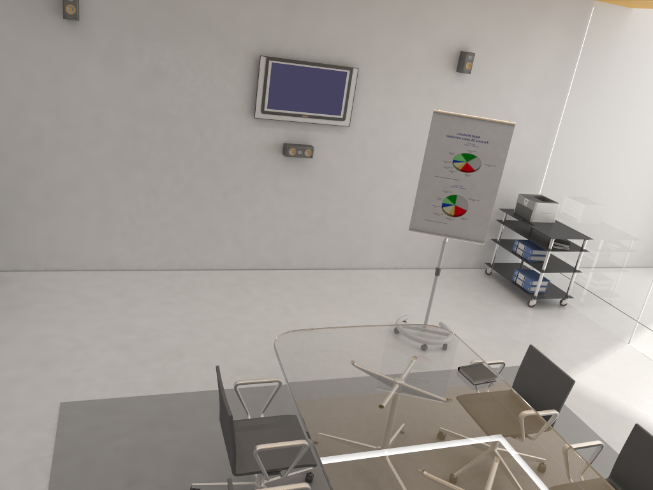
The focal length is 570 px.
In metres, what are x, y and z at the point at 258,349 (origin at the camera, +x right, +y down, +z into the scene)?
(-0.57, 0.88, 4.75)

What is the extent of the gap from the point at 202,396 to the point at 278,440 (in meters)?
1.12

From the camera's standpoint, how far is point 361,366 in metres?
3.41

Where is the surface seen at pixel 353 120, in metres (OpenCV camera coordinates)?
(0.28, -1.31, 5.94)

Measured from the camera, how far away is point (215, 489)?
3216 mm

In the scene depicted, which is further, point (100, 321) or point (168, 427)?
point (100, 321)

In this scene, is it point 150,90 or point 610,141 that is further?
point 610,141

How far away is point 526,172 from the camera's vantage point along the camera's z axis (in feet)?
22.7

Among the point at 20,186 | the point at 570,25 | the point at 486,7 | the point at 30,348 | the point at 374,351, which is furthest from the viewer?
the point at 570,25

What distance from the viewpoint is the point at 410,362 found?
353 cm

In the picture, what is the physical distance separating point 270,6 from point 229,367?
10.7 feet

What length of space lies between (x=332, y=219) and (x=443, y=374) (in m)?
3.12

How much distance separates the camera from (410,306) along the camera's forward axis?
5939mm

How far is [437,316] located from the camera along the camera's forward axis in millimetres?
5820

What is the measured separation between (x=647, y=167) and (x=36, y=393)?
577 centimetres

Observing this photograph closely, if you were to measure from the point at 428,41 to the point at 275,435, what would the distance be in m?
4.38

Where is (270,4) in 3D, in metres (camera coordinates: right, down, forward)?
(-0.52, -2.23, 5.23)

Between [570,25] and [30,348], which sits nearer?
[30,348]

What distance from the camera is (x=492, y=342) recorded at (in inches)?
215

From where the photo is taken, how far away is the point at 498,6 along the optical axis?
5966mm

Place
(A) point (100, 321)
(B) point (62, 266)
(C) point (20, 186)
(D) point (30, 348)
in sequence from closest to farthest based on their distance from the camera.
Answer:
(D) point (30, 348) → (A) point (100, 321) → (C) point (20, 186) → (B) point (62, 266)

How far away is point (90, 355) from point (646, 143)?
5511 millimetres

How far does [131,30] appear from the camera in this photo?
4.95 metres
